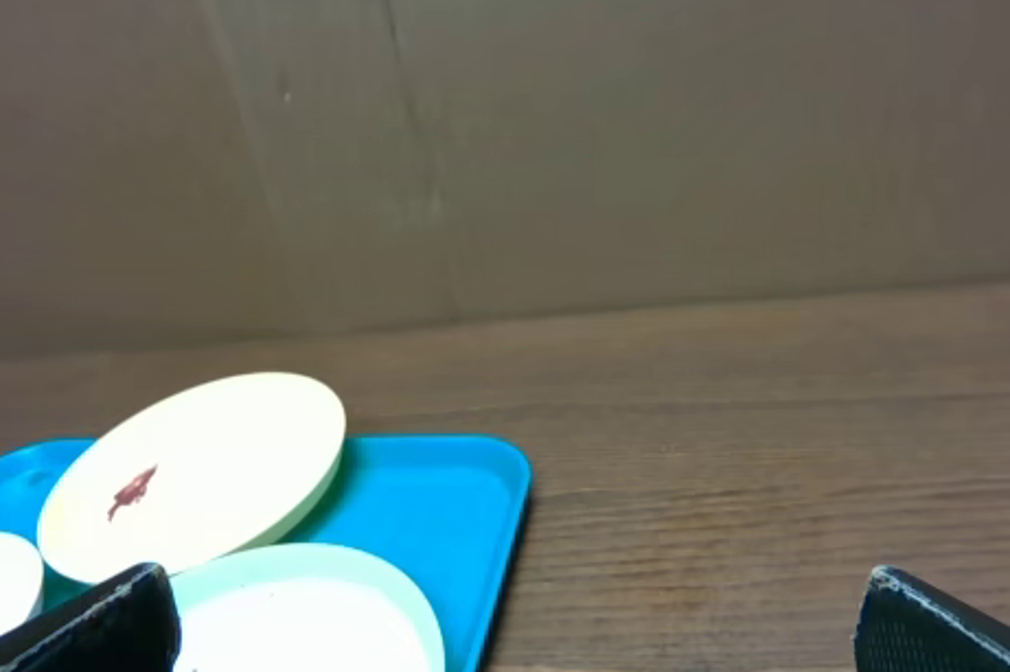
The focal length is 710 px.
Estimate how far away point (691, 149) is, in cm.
54.6
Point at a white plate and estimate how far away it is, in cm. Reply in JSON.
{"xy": [196, 484], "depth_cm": 46.1}
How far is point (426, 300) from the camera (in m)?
0.65
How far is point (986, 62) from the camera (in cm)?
48.4
